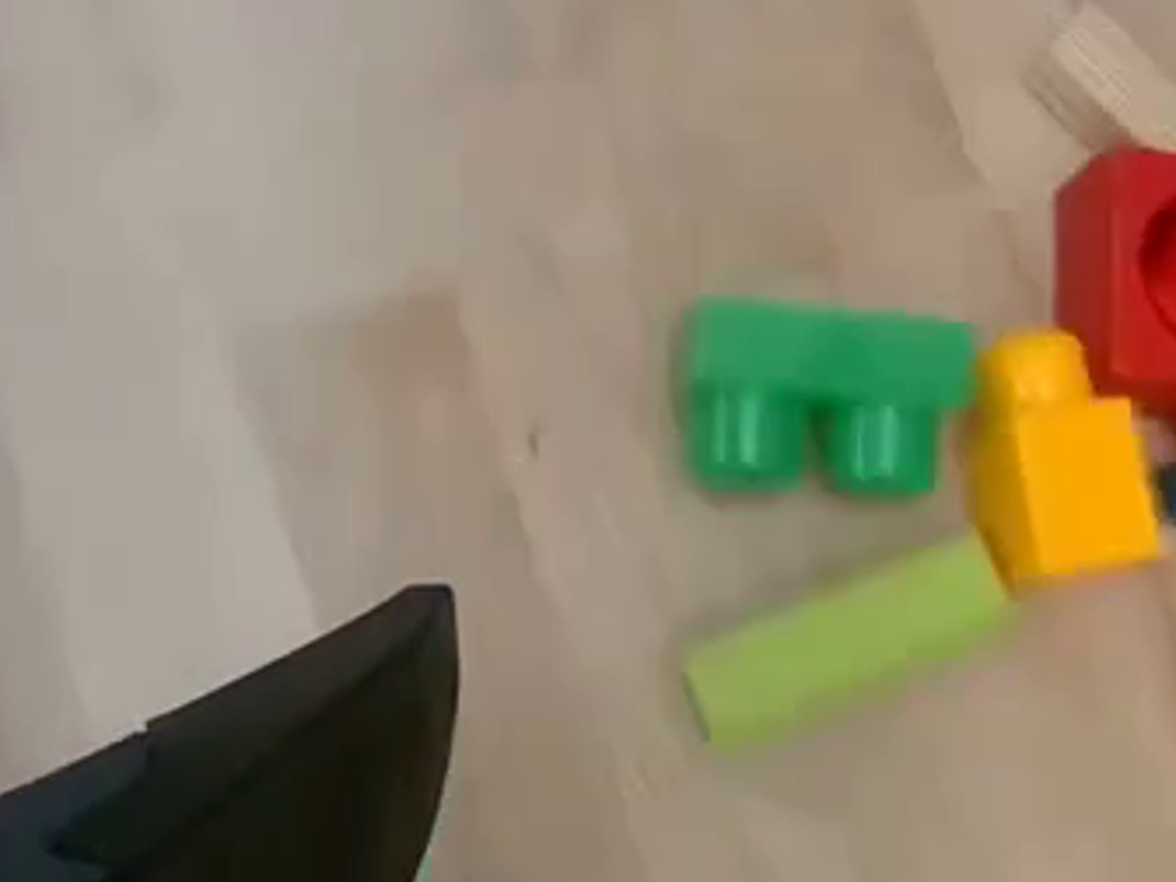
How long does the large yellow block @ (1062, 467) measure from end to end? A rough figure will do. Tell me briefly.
My estimate is 6 cm.
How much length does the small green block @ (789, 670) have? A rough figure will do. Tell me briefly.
Roughly 7 cm.
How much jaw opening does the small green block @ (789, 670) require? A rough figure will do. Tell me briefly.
I'd put it at 2 cm.
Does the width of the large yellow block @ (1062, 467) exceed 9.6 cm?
Nope.
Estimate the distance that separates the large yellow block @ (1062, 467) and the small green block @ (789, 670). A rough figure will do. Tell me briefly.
Approximately 8 cm.
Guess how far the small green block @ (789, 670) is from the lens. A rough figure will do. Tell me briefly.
The camera is 24 cm from the small green block @ (789, 670).
